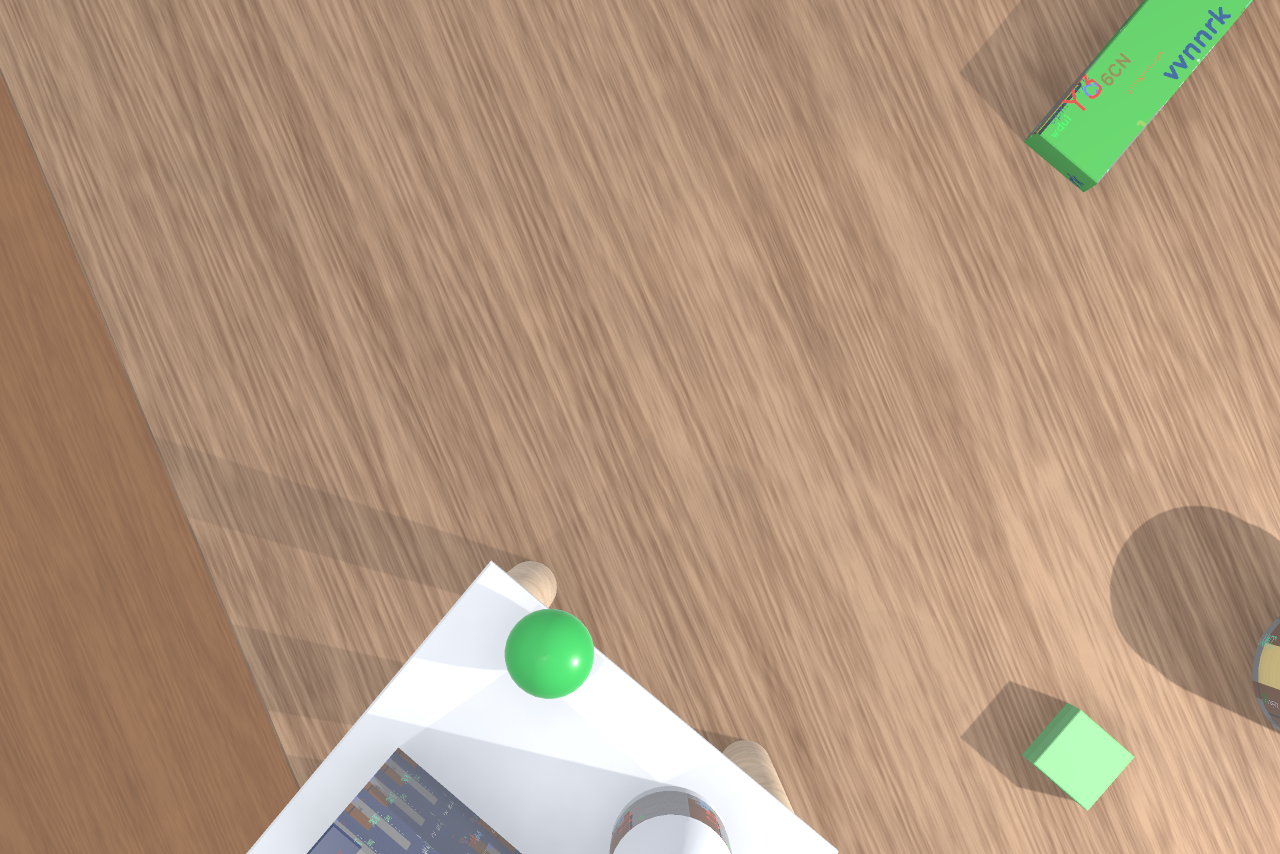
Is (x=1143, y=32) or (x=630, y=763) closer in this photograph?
(x=630, y=763)

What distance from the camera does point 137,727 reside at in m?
2.109

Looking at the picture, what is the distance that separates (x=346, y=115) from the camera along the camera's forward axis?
1270 mm

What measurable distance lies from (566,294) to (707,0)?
0.598 feet

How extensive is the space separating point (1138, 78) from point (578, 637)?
49.5 centimetres

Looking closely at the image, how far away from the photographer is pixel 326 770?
97.2 cm

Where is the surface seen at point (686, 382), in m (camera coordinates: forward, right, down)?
(1.267, 0.026, -0.025)

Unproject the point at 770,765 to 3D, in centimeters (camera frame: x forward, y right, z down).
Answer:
(118.5, 6.8, 17.6)

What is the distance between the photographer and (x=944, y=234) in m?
1.268

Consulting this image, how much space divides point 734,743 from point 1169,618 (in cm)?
25.2

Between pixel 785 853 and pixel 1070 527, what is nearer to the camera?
pixel 785 853

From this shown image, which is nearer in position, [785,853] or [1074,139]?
[785,853]

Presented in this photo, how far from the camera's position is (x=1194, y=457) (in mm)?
1266

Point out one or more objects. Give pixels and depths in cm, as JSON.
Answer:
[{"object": "ball", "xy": [549, 653], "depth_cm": 93.5}]

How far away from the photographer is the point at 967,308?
126.8 centimetres

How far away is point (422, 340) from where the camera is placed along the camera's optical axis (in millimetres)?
1267

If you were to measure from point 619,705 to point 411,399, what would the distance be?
13.57 inches

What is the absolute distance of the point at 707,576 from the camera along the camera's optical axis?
1265mm
